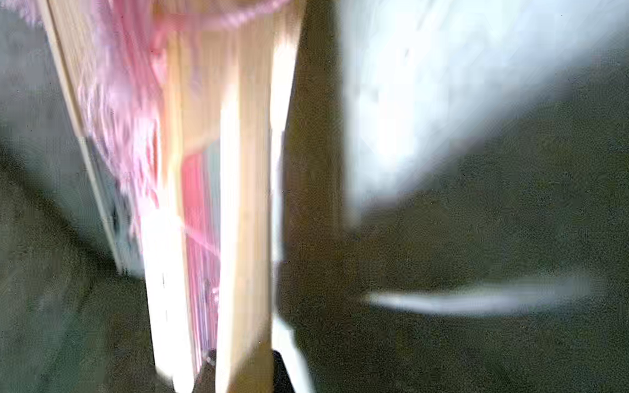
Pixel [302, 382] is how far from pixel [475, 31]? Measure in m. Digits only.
0.120
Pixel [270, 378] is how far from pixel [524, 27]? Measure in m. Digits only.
0.066
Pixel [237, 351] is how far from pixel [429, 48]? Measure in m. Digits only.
0.058
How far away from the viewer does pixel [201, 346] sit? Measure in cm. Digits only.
11.7
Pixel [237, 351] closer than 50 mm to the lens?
no
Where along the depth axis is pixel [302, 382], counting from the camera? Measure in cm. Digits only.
13.8
